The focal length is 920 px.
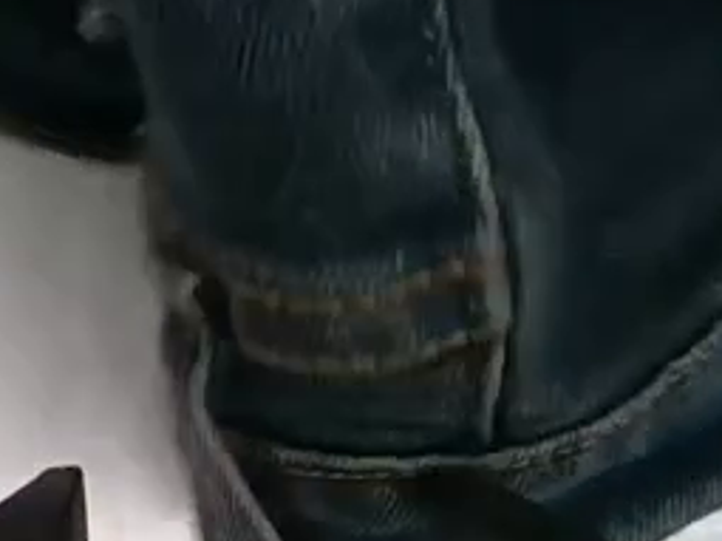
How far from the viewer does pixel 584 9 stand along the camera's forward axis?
0.179 metres

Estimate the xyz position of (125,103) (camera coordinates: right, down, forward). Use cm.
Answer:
(-4.3, -3.0, 16.4)

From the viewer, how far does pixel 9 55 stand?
0.509ft

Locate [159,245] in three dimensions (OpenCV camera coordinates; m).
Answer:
(-0.038, -0.005, 0.169)

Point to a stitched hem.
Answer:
[312, 522]

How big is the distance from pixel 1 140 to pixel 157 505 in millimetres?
74

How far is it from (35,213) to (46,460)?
0.046 m

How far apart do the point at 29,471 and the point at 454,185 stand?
99 mm

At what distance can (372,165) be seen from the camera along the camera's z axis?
0.109 metres

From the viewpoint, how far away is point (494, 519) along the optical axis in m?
0.093

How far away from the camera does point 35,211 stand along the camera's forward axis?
16.0cm

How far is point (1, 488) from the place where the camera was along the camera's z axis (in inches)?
6.26

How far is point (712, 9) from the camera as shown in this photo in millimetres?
184

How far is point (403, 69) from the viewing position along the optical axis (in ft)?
0.348

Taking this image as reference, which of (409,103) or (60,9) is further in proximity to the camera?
(60,9)
